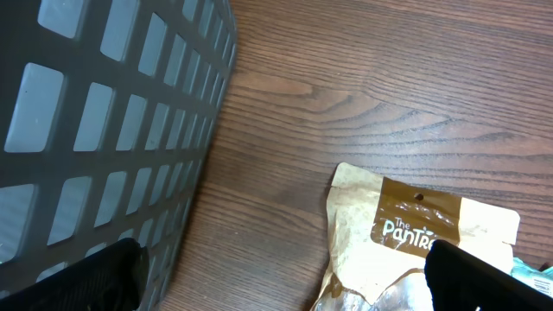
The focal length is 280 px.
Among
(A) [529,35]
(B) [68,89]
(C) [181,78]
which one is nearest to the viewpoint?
(B) [68,89]

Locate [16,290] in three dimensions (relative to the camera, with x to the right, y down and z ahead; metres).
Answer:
(-0.090, 0.046, 0.096)

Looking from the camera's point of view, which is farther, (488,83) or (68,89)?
(488,83)

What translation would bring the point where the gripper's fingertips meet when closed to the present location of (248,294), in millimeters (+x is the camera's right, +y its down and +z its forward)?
(-29, 109, 195)

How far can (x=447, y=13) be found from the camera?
0.258 metres

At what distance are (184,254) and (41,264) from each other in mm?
207

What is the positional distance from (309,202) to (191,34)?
0.183m

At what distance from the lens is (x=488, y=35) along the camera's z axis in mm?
253

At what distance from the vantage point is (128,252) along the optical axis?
86 millimetres

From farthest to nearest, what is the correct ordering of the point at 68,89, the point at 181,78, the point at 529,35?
the point at 529,35 → the point at 181,78 → the point at 68,89

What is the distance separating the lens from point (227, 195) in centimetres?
29.2

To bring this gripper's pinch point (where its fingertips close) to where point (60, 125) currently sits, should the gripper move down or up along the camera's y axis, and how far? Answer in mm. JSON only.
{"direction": "up", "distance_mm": 44}

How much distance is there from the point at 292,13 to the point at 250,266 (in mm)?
261

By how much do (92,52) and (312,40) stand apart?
0.220 m

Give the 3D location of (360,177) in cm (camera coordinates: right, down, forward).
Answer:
(7.9, 2.0, 26.6)

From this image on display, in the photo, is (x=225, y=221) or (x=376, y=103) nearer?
(x=376, y=103)

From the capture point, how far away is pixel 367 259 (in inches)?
9.35

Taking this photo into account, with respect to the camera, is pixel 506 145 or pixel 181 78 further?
pixel 506 145

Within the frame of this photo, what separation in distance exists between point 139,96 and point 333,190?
0.610ft

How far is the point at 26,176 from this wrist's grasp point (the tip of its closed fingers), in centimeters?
8.3

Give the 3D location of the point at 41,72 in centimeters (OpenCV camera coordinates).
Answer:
(-7.0, -2.5, 8.2)

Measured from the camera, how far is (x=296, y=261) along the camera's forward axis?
0.282 meters

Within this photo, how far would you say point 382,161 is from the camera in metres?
0.268

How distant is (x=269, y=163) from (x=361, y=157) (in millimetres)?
91

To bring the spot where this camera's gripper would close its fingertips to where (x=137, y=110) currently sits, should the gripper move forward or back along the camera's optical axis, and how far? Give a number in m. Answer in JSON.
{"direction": "forward", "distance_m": 0.041}

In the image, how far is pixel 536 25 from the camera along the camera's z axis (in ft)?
0.813

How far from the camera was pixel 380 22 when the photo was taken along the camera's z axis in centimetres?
26.7
